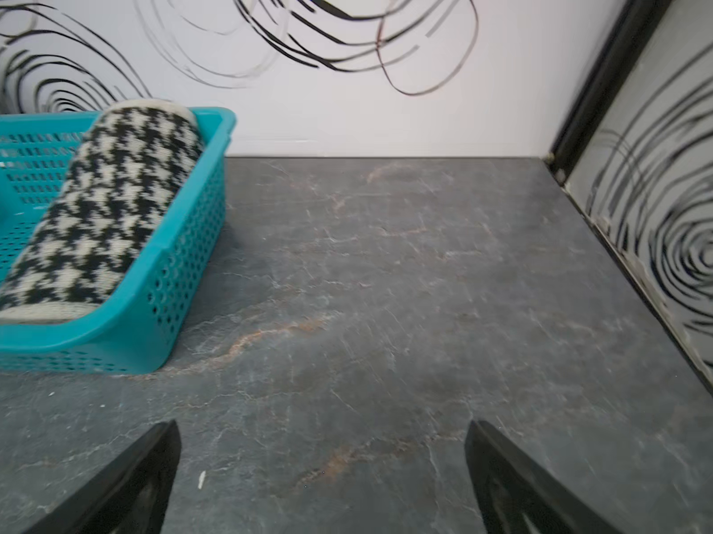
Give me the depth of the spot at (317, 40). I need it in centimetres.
around 39.7 cm

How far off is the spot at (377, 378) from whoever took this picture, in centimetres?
around 23.1 cm

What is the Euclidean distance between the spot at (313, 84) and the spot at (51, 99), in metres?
around 0.435 m

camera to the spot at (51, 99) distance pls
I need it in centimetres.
around 43.3 cm

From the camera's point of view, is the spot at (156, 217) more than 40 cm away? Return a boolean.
false

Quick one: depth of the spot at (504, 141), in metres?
around 0.480 m

